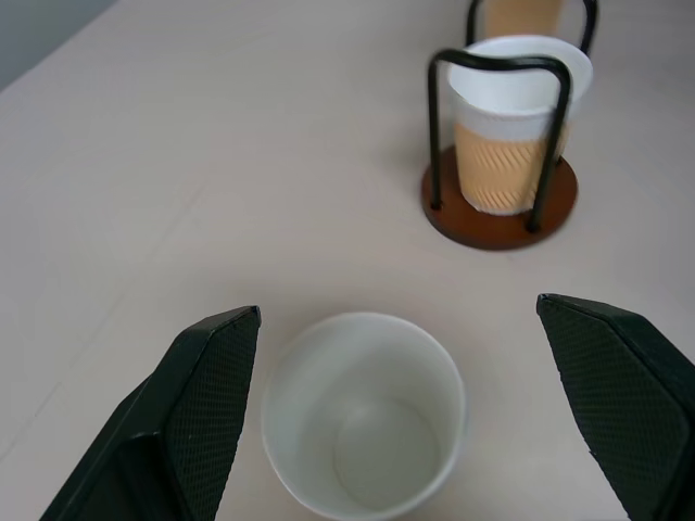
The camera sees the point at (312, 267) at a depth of 28.5 centimetres.
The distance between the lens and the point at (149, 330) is 28.0 centimetres.
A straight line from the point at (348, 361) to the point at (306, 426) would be 3.6 centimetres long.
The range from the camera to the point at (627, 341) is 7.1 centimetres.
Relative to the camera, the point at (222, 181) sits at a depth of 34.6 centimetres.
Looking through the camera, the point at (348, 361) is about 21.2 centimetres away.
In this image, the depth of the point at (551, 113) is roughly 20.8 centimetres.
